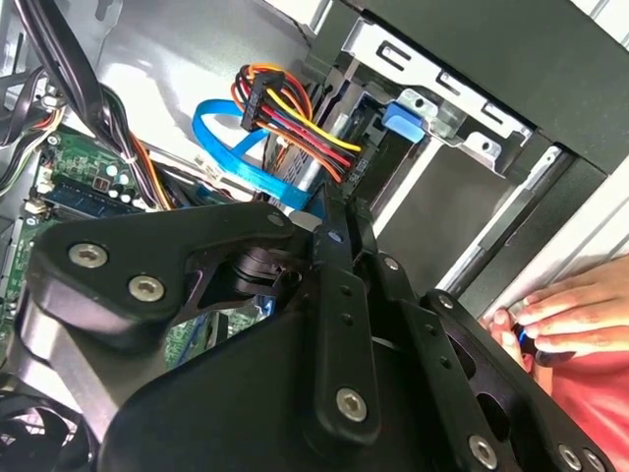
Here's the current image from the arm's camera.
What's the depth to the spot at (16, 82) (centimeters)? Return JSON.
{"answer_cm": 20.2}
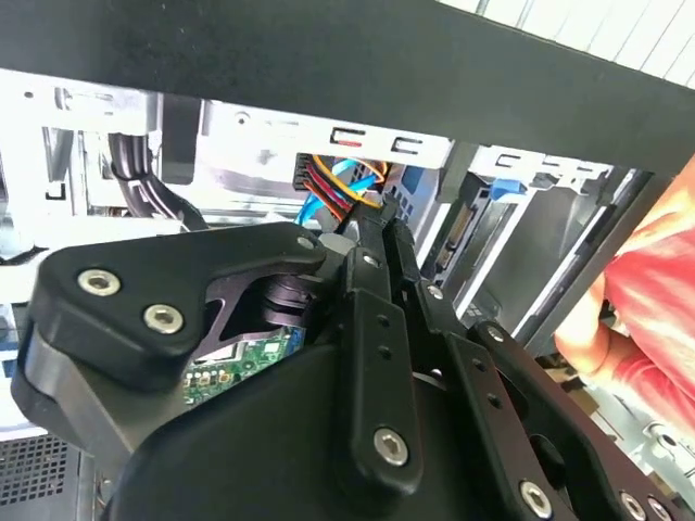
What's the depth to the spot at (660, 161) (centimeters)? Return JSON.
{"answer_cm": 19.2}
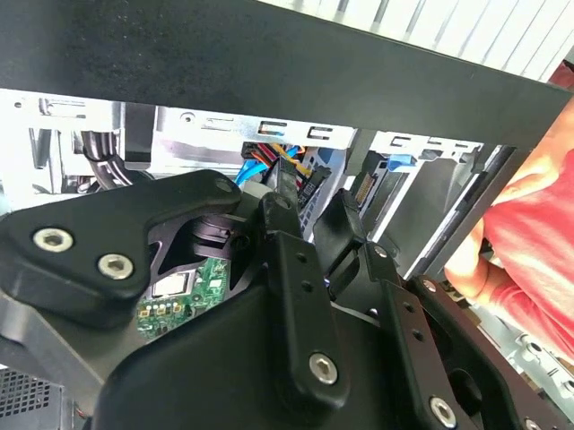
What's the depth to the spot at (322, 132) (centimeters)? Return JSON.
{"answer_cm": 15.0}
